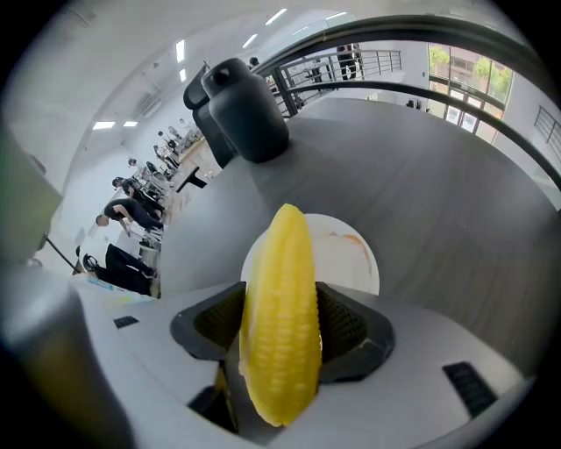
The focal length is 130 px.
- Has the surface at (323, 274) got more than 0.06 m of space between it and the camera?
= yes
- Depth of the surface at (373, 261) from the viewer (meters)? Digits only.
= 0.115
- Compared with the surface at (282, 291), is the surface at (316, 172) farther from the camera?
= yes
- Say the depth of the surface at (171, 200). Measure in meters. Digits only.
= 3.138
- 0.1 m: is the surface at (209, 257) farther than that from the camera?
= yes
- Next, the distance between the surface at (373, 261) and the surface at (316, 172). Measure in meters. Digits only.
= 0.160
